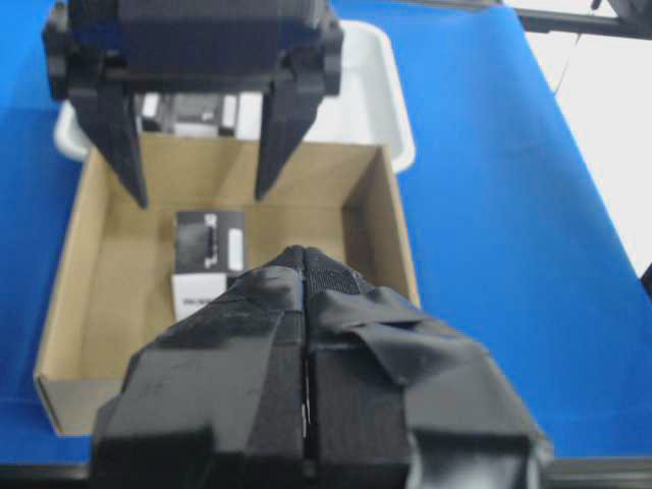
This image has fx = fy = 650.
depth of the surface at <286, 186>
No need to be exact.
49 cm

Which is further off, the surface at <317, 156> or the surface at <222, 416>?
the surface at <317, 156>

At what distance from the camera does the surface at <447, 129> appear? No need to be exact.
61 cm

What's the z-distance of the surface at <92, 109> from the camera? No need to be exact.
27 cm

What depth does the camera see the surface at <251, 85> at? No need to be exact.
27 cm

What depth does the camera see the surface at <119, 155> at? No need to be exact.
29 cm

